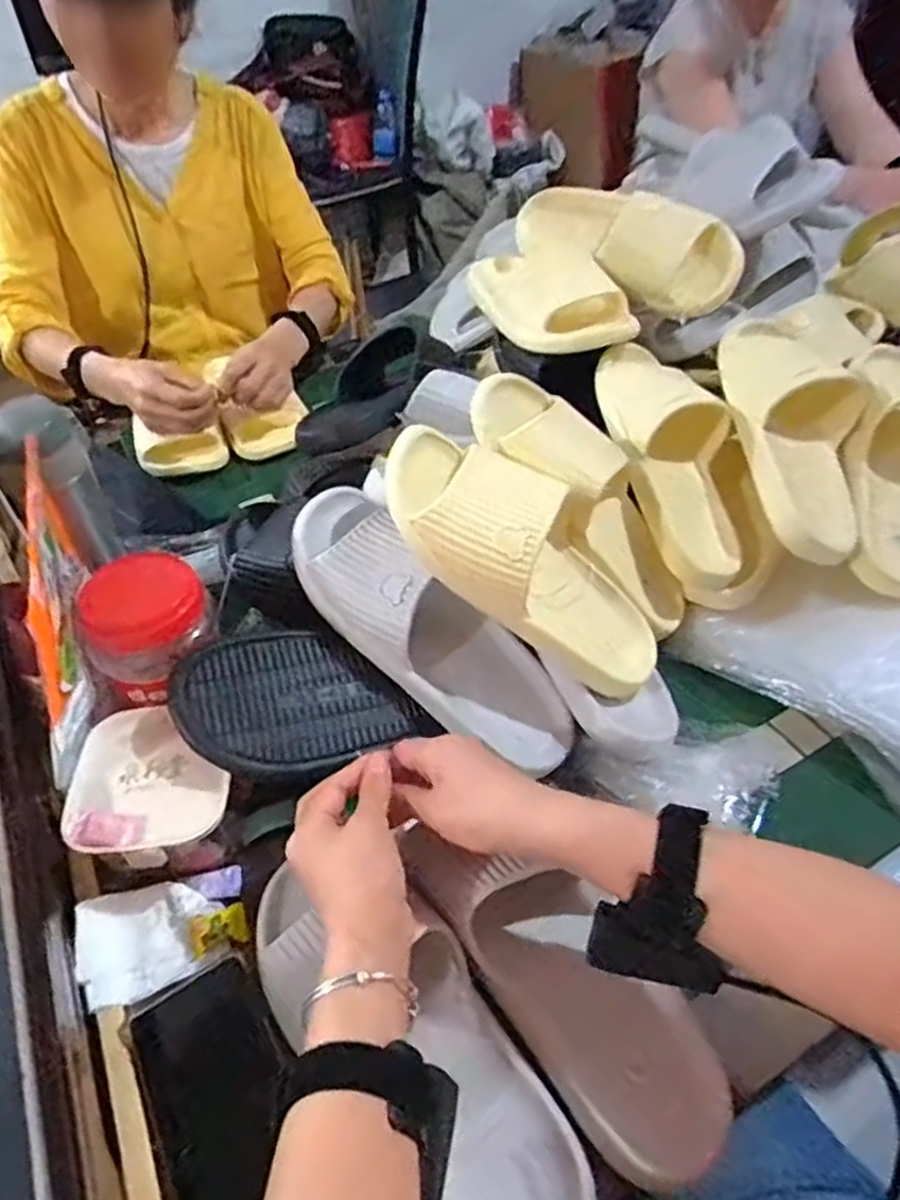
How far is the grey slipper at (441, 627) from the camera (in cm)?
56.8
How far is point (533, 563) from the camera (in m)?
0.520
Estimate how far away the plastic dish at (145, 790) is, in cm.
52.3
